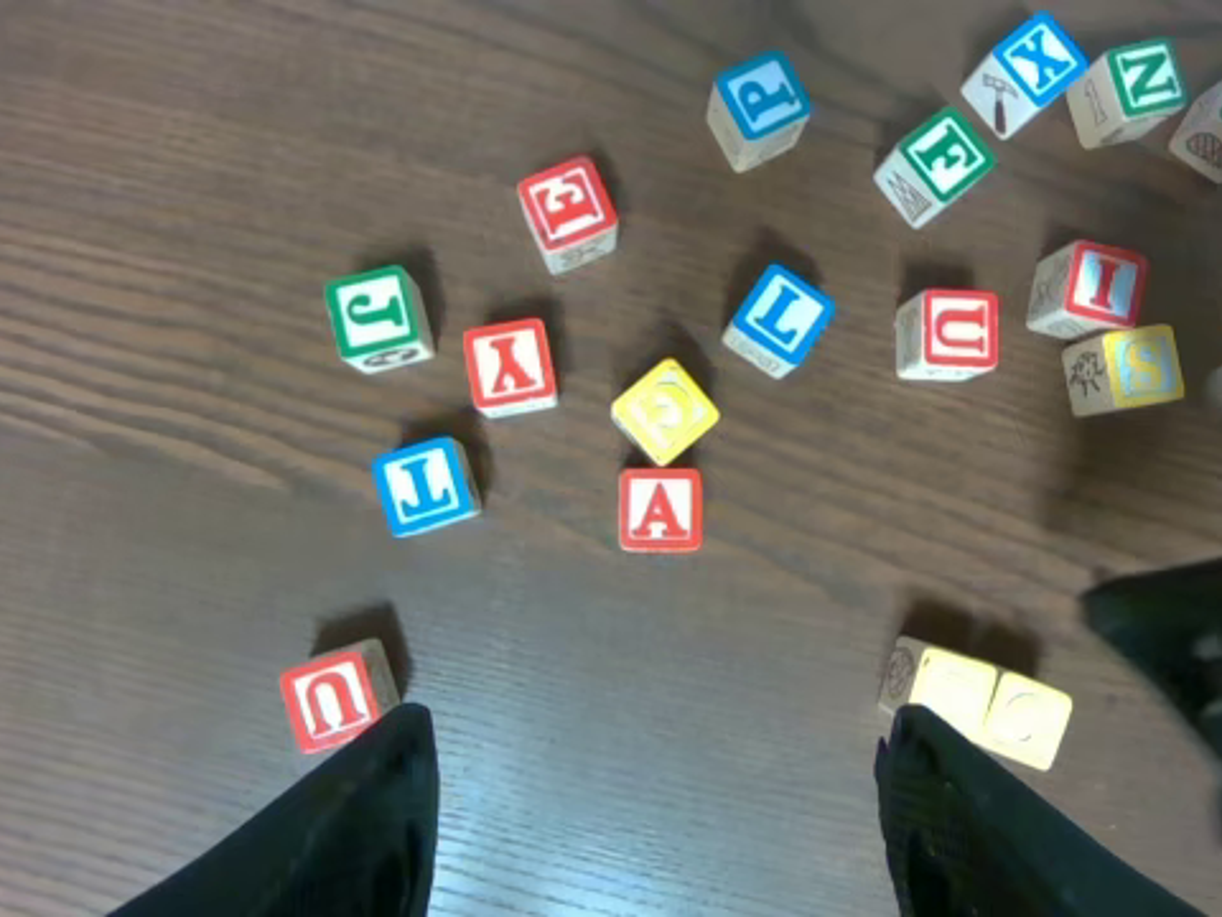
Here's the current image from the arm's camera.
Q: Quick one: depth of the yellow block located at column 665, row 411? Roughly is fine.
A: 31 cm
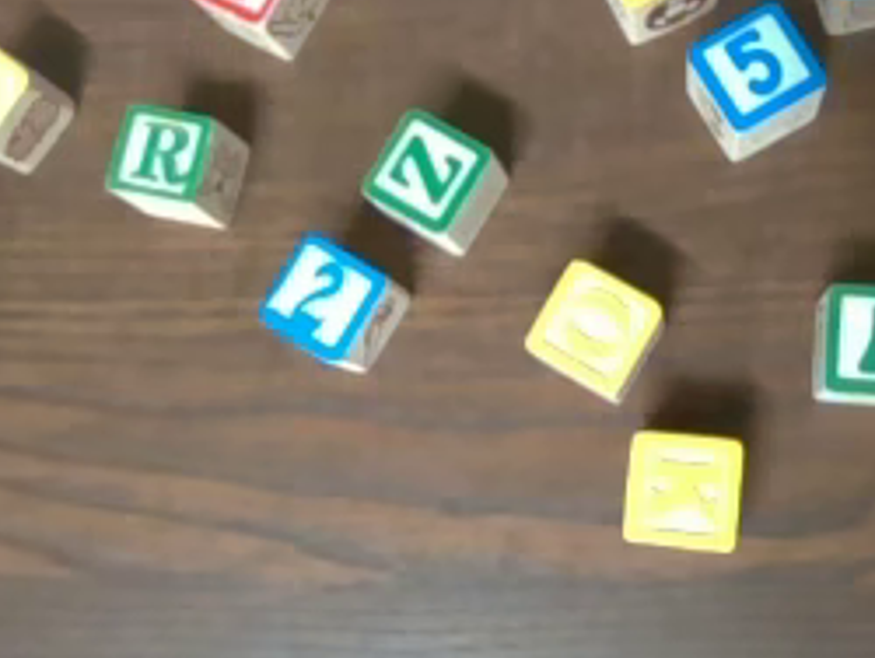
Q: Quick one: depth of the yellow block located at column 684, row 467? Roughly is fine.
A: 31 cm
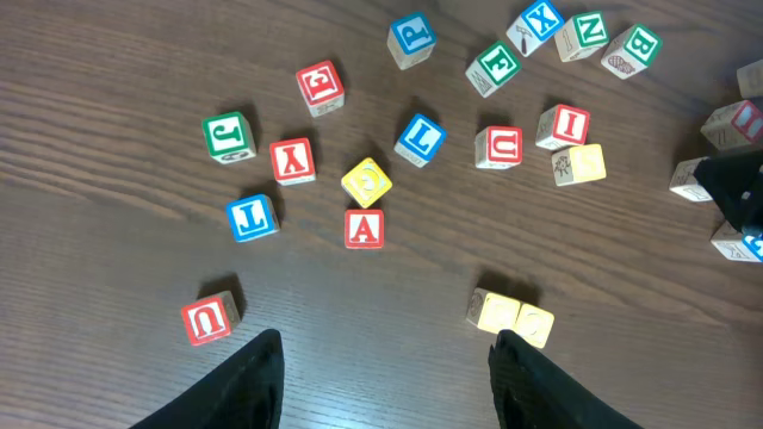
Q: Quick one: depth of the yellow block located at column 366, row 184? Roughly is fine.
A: 31 cm
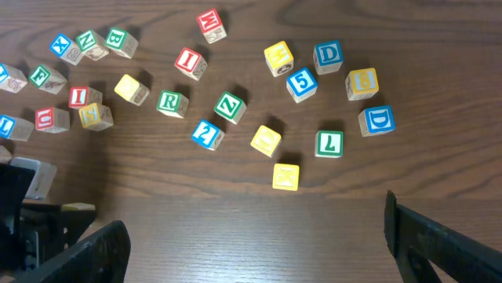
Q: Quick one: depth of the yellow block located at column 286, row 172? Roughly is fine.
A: 31 cm
